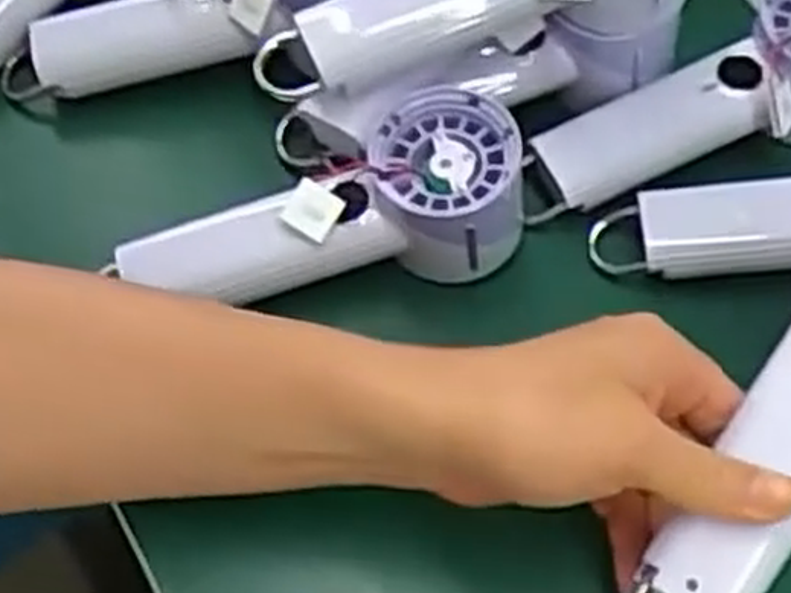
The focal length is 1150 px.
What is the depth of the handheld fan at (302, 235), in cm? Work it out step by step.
Edge pixels: (105, 270), (523, 230)
True size ≈ 18.4 cm
Apparent size = √((523 - 105)² + (270 - 230)²) = 420 px
Depth = focal length · true size / apparent size = 1150 · 18.4 / 420 = 50.4 cm
